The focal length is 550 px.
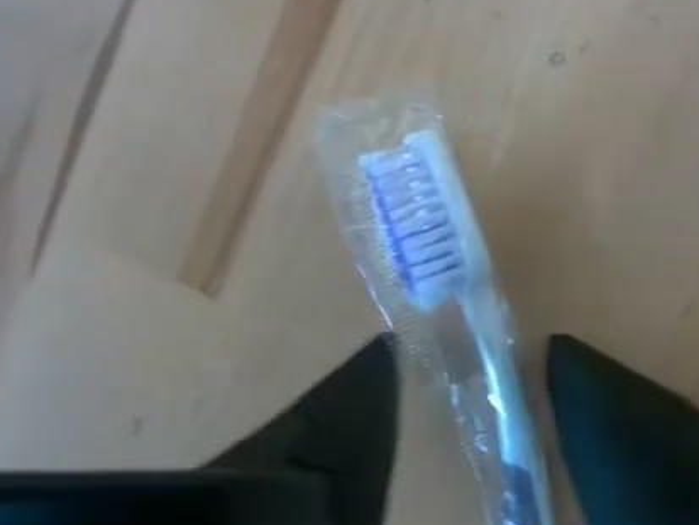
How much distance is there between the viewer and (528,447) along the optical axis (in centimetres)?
9.7

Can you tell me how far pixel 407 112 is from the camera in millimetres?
100

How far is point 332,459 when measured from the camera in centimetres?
6.2

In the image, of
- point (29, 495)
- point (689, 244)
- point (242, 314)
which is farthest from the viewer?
point (242, 314)

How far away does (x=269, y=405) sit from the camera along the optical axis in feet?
0.370

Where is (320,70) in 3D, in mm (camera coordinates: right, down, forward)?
(-5, -36, 105)

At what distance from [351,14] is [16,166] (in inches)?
3.10

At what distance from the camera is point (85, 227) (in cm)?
12.2

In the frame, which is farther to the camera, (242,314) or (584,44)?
(242,314)

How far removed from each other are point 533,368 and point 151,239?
80 millimetres

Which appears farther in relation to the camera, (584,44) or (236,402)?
(236,402)

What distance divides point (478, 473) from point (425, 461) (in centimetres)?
1.0

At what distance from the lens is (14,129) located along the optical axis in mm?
126

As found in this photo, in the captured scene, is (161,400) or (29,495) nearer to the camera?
(29,495)

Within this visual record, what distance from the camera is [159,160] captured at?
0.381 feet

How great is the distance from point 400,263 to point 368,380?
0.073ft

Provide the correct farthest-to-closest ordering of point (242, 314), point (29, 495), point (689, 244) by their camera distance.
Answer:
1. point (242, 314)
2. point (689, 244)
3. point (29, 495)

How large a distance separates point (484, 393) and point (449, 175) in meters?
0.040

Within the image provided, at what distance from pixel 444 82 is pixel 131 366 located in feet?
0.282

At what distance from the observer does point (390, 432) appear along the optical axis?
0.300ft

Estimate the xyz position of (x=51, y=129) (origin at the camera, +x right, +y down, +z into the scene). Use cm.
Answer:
(-6.1, -2.8, 12.3)

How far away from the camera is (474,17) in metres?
0.096

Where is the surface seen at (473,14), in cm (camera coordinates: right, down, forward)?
(2.2, -4.4, 9.6)
